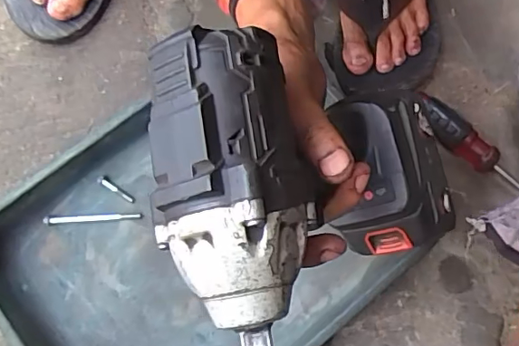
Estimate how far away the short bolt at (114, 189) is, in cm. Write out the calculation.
Edge pixels: (99, 177), (134, 203)
Physical size ≈ 4.3 cm
Size in the image = √((134 − 99)² + (203 − 177)²) = 44 px
Focal length ≈ 520 px
Distance = focal length × physical size / size in the image = 520 × 4.3 / 44 = 50.8 cm
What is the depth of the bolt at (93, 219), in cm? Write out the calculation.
Edge pixels: (42, 221), (143, 217)
Physical size ≈ 9.7 cm
Size in the image = √((143 − 42)² + (221 − 217)²) = 101 px
Distance = focal length × physical size / size in the image = 520 × 9.7 / 101 = 49.9 cm
